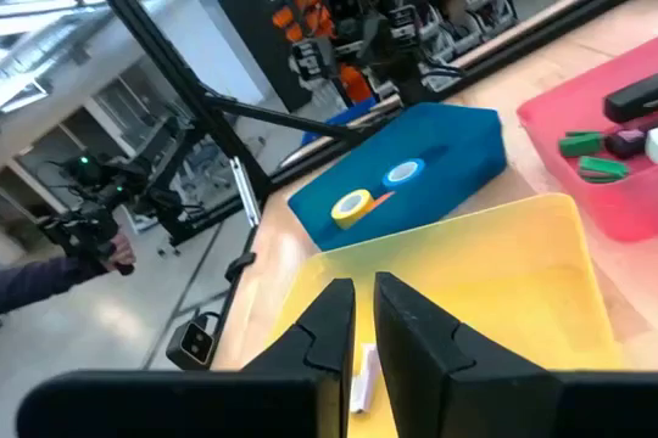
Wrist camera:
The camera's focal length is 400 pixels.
Operator: What's the approach distance from the fingertips to the yellow tray near x=481, y=292?
Robot: 21.0 centimetres.
Operator: Does the yellow tray near x=481, y=292 appear on the left or right relative to the tool tip?
Robot: Right.
Operator: From the gripper's perspective, how far above or below its aim is the yellow tray near x=481, y=292?
Robot: Down by 12.6 centimetres.
